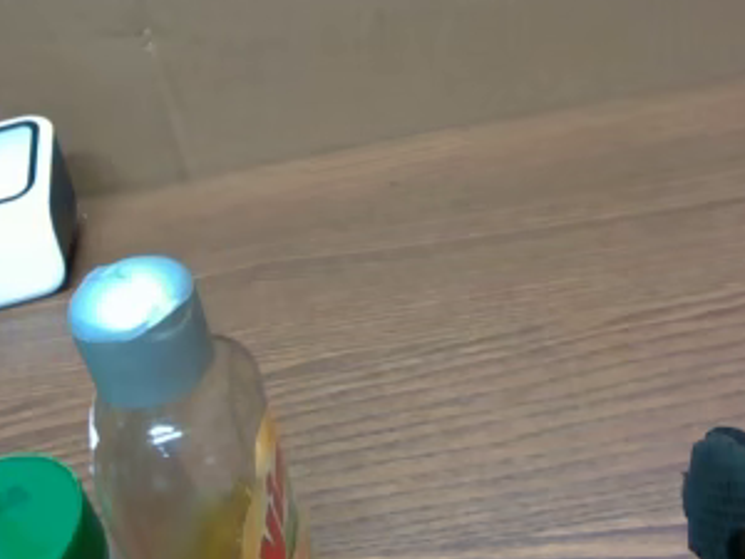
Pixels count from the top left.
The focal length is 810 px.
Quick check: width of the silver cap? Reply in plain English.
I'd estimate 29mm.
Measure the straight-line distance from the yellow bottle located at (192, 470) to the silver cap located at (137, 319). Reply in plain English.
About 41mm.
